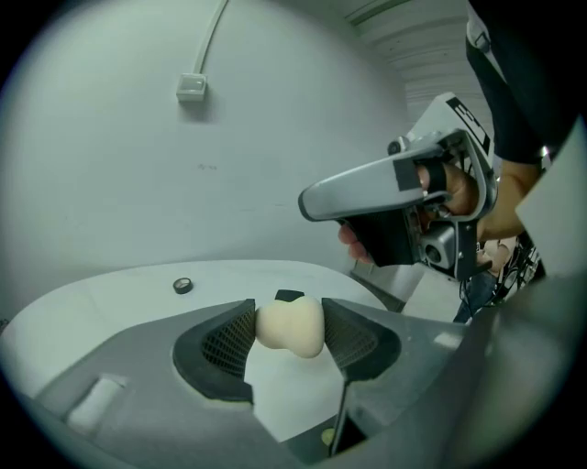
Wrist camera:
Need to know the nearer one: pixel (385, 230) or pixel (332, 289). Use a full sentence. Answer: Of the two, pixel (385, 230) and pixel (332, 289), the one nearest the camera is pixel (385, 230).
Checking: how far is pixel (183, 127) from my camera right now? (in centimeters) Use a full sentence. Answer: The camera sees pixel (183, 127) at a depth of 30.5 centimeters.
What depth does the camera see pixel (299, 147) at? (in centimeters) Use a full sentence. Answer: The estimated depth of pixel (299, 147) from the camera is 53.5 centimeters.
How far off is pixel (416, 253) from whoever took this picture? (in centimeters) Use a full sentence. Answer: From the lens, pixel (416, 253) is about 11.0 centimeters away.
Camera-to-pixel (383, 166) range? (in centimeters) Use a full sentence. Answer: The photo places pixel (383, 166) at a depth of 6.9 centimeters.
